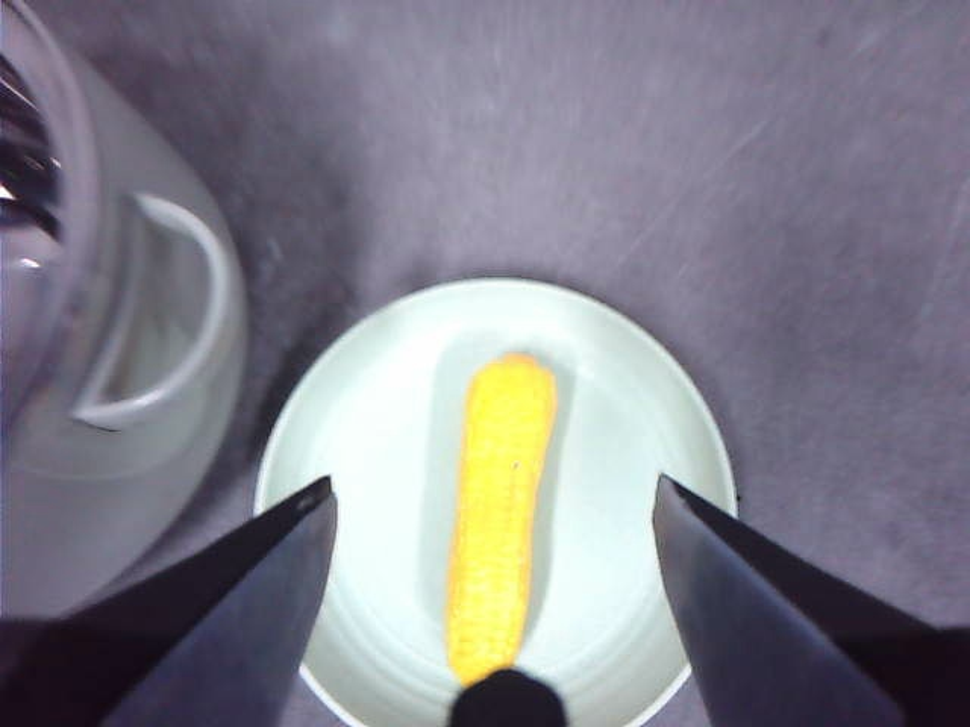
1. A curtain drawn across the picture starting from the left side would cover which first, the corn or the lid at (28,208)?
The lid
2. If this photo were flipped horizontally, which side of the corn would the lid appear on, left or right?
Right
